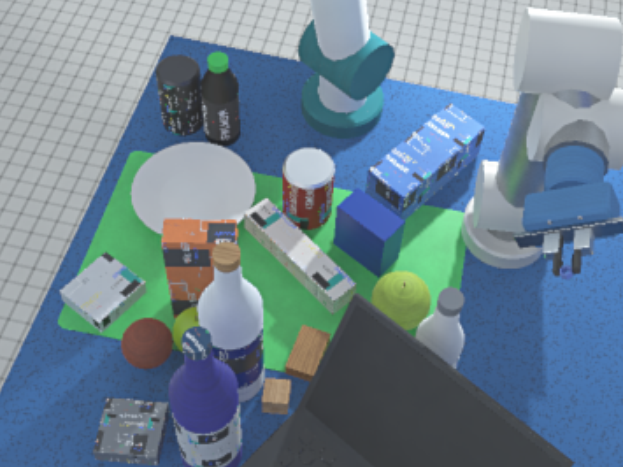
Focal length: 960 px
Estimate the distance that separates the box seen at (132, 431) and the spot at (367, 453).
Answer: 0.29 m.
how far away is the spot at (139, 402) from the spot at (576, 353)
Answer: 0.59 m.
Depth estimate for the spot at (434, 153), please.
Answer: 1.43 m.
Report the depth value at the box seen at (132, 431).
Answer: 1.22 m.
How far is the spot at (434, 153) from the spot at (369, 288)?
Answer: 0.23 m.
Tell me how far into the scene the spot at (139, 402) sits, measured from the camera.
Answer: 1.24 m.
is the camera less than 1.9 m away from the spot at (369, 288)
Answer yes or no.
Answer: Yes.
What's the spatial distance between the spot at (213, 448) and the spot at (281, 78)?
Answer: 0.70 m.
